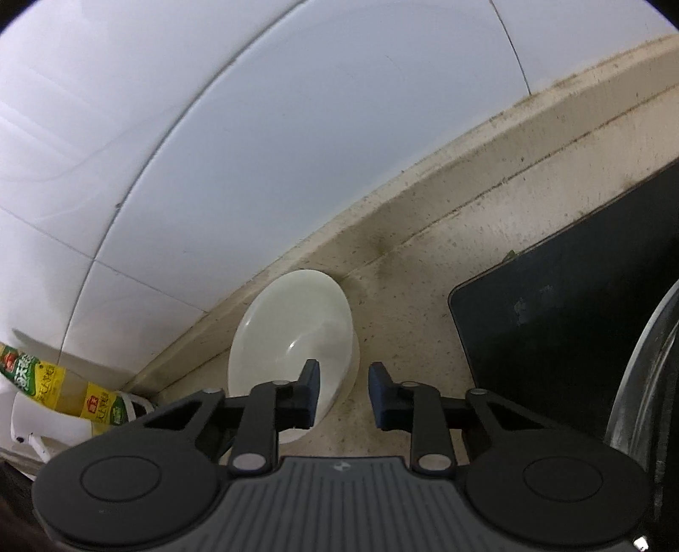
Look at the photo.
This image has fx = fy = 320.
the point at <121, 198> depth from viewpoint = 17.1 centimeters
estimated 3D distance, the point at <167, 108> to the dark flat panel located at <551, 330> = 24.1 centimeters
